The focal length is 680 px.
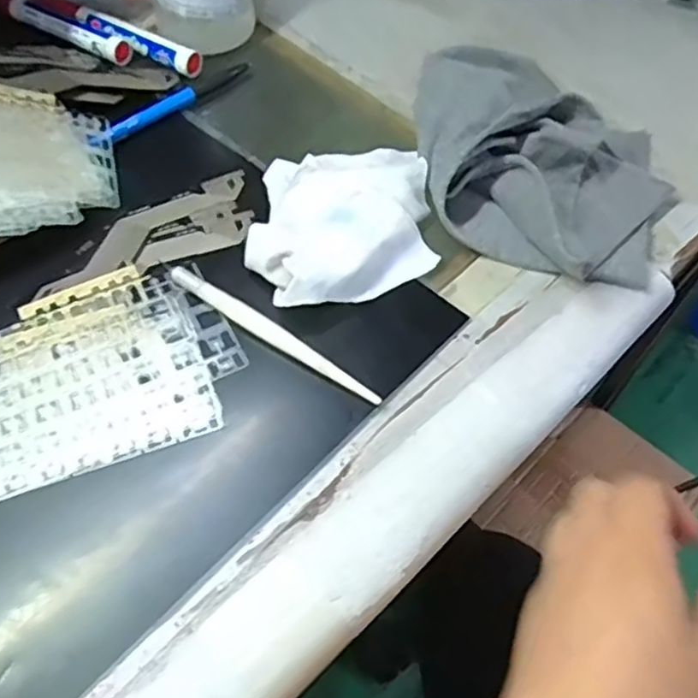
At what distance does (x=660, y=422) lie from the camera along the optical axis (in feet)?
4.38

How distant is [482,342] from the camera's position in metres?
0.35

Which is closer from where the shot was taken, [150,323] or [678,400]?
[150,323]

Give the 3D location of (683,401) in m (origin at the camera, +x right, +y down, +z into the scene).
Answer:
(0.667, 0.105, 1.347)

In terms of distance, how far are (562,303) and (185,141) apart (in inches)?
9.88

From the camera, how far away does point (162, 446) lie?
317 mm

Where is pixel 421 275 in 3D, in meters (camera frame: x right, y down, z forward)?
(0.040, -0.040, 0.372)

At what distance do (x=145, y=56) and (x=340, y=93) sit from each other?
0.450 ft

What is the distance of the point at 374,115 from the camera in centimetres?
45.0

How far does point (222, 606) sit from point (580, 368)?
0.677ft

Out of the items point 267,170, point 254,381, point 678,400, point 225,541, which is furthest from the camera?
point 678,400

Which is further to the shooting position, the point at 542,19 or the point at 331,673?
the point at 331,673

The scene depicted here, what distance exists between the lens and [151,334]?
34.9cm

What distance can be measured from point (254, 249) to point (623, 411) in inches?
45.54

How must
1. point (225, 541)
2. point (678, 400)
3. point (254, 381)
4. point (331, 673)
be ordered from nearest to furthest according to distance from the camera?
1. point (225, 541)
2. point (254, 381)
3. point (331, 673)
4. point (678, 400)

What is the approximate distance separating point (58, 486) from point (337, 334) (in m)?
0.15

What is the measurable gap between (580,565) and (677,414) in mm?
1188

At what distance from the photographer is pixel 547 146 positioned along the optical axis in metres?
0.39

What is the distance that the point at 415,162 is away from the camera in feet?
1.34

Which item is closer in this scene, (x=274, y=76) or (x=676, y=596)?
(x=676, y=596)

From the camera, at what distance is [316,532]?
0.29 meters

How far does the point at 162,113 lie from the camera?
44.1cm

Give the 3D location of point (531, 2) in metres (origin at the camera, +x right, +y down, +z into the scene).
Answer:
(0.137, -0.260, 0.514)
